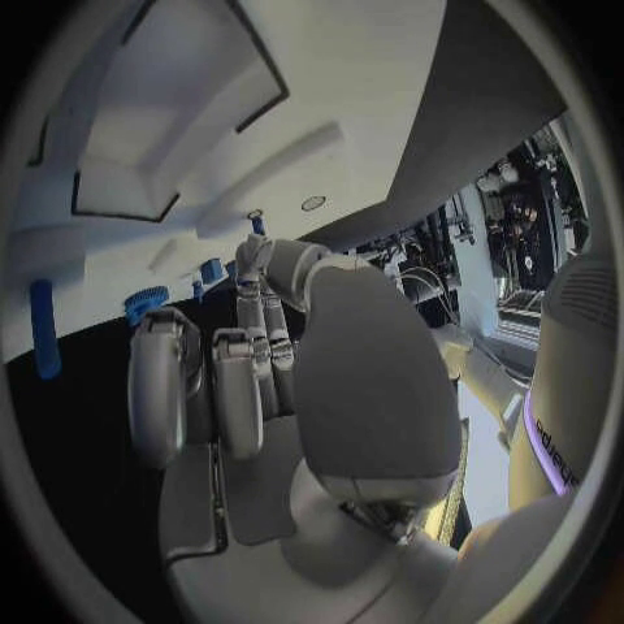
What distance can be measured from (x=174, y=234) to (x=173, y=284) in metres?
0.118

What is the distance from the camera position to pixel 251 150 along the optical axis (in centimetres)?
6.8

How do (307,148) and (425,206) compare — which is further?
(425,206)

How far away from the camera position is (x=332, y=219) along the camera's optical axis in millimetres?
218

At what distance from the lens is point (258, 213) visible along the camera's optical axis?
124 millimetres

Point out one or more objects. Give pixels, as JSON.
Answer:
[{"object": "blue cylinder", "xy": [42, 329]}]

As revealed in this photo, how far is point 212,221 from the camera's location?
4.25 inches

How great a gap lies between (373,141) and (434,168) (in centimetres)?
12.6

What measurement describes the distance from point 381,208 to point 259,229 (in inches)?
8.47

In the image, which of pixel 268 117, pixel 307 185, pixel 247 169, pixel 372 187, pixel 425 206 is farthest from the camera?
pixel 425 206

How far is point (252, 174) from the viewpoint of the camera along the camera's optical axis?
84 millimetres

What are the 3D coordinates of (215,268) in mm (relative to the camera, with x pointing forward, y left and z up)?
(166, 97, 36)

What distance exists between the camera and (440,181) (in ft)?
0.611

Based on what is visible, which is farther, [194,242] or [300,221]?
[300,221]

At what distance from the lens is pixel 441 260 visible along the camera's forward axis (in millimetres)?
508

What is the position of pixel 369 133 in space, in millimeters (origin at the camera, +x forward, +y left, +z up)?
(82, -37, 86)

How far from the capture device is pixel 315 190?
0.127m

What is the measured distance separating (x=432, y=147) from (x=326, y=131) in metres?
0.112
